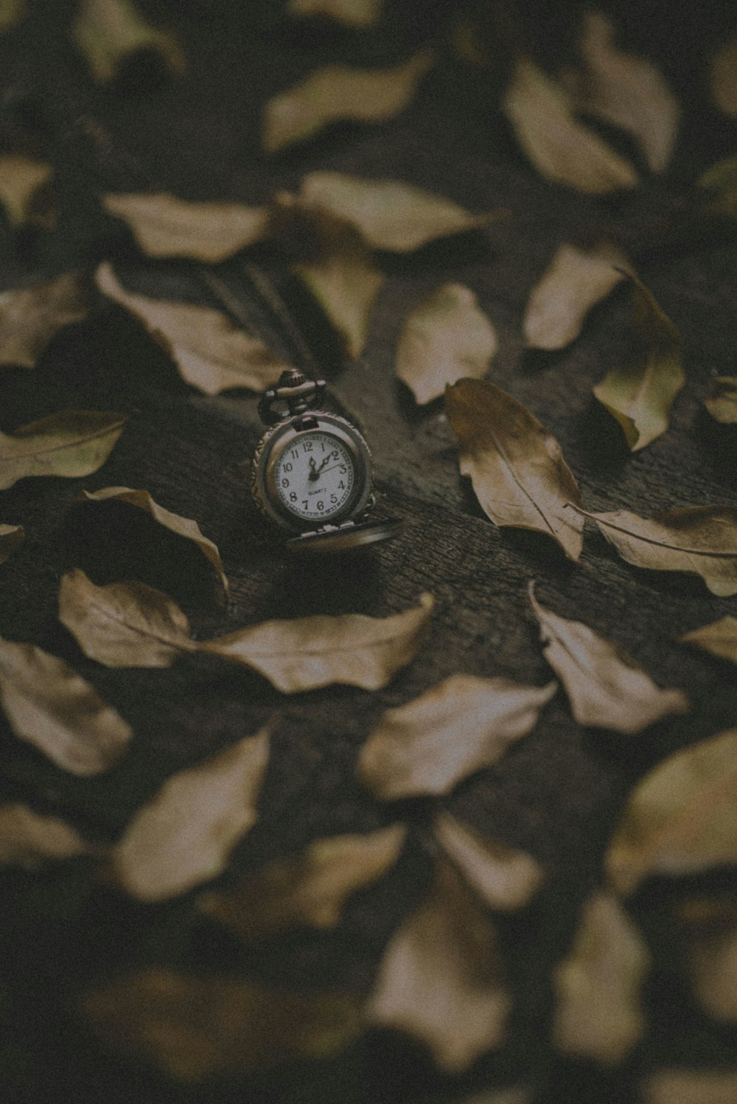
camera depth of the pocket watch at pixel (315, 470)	11.3 in.
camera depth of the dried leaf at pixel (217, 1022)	8.6 in.
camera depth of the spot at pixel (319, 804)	9.8 in.
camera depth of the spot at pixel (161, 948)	9.1 in.
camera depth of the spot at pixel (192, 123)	15.3 in.
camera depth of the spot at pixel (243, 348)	12.6 in.
